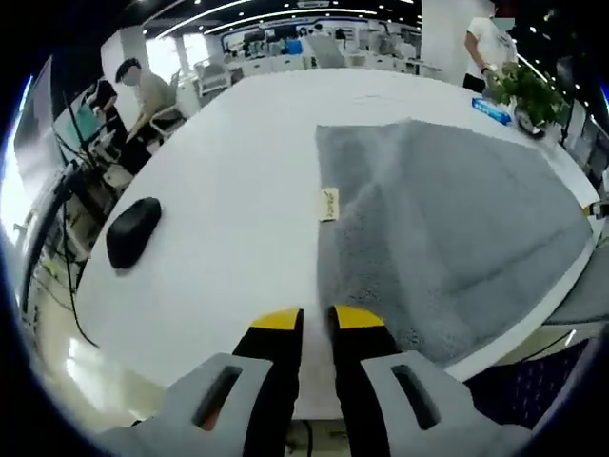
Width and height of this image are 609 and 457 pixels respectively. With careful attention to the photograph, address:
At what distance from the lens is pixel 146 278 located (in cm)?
14.3

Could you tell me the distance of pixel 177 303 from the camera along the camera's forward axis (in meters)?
0.129

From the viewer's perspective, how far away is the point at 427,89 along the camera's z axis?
0.534 m

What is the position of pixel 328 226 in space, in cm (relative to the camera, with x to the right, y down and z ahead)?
(1.4, 0.4, 16.9)

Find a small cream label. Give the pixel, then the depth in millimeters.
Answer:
(329, 203), 186 millimeters

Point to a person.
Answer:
[143, 90]

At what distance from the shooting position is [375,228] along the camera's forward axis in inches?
6.48

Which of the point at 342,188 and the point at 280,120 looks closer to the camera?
the point at 342,188

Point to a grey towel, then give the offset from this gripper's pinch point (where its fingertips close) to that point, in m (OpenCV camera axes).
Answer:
(447, 219), offset (0.134, -0.052, 0.039)

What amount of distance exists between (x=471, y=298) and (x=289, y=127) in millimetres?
330

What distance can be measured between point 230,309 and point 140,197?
0.257 metres

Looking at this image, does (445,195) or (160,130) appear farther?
(160,130)

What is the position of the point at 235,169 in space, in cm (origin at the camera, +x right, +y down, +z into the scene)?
(-9.6, -6.5, 23.6)

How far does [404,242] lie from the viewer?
153 mm

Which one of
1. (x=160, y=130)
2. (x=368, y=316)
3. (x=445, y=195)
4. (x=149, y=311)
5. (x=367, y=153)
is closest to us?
(x=368, y=316)

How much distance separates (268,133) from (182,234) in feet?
0.666

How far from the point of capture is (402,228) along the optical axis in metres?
0.162

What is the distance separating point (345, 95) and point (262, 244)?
429mm

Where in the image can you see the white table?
(219, 190)

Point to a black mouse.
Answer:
(131, 229)

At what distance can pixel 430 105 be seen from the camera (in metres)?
0.397

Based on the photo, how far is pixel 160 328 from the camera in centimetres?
11.3
